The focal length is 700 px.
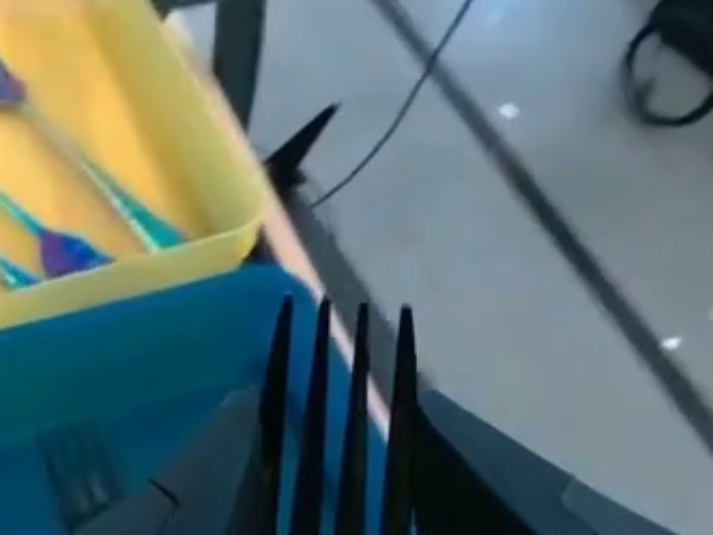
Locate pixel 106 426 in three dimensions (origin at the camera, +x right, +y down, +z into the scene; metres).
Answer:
(-0.101, 0.064, 0.270)

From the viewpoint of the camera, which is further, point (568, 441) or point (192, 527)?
point (568, 441)

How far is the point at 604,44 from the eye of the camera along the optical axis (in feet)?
7.049

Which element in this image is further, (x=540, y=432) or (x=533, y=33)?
(x=533, y=33)

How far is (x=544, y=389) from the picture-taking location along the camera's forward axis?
4.498 ft

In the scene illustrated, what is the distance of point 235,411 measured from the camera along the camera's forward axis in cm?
9.4

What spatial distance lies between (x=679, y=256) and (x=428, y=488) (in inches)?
68.31

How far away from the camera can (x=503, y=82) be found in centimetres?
193.0

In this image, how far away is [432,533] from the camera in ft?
0.304

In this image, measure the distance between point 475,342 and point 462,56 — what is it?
916mm

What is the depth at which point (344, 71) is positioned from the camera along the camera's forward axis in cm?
181.6

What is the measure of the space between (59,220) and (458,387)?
108.7 cm

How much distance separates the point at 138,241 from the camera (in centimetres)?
32.9

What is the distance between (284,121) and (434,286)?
21.45 inches

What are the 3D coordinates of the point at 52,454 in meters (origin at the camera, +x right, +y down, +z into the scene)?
(-0.119, 0.073, 0.258)

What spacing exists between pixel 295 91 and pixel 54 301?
1551mm

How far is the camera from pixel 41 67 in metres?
0.386

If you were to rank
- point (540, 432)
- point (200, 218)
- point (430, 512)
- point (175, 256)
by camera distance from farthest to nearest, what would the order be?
point (540, 432) → point (200, 218) → point (175, 256) → point (430, 512)

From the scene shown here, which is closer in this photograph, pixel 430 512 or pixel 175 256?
pixel 430 512

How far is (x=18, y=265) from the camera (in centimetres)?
30.7

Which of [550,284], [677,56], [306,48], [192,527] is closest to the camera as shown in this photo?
[192,527]

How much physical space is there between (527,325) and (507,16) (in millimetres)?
1097

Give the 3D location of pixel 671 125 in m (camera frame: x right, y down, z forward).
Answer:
(0.813, -0.367, 1.924)
